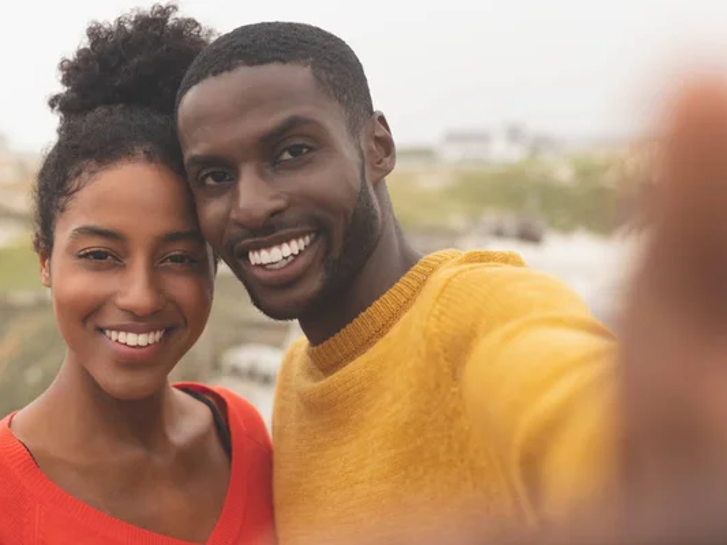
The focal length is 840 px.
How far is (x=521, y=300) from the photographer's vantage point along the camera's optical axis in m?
1.48

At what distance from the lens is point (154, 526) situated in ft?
7.49

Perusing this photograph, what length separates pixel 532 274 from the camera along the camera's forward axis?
157 cm

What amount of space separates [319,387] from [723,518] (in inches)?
68.0

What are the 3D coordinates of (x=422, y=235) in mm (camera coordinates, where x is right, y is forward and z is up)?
(1672, 23928, 1069)

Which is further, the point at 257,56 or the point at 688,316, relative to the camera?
the point at 257,56

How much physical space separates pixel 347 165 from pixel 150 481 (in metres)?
1.09

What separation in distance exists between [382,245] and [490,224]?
66.9 ft

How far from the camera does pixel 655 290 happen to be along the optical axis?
33 cm

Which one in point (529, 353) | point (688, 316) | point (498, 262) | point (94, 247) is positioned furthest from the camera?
point (94, 247)

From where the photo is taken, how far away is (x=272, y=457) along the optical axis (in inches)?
103

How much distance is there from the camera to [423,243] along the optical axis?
19588mm

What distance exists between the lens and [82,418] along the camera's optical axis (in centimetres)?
236

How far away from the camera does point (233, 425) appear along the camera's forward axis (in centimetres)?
265

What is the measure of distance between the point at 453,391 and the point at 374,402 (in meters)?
0.29

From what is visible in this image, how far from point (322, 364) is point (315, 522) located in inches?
15.3

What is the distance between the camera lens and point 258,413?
9.23ft

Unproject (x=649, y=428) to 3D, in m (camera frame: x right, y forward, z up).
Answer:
(0.12, 0.35, -0.06)

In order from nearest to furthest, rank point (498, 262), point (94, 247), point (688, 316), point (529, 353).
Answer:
point (688, 316), point (529, 353), point (498, 262), point (94, 247)

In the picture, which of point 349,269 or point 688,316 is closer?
point 688,316

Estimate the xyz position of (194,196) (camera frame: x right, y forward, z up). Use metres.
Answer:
(-0.44, 2.21, 0.20)

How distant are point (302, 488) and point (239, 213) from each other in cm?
70

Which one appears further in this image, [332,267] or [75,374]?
[75,374]
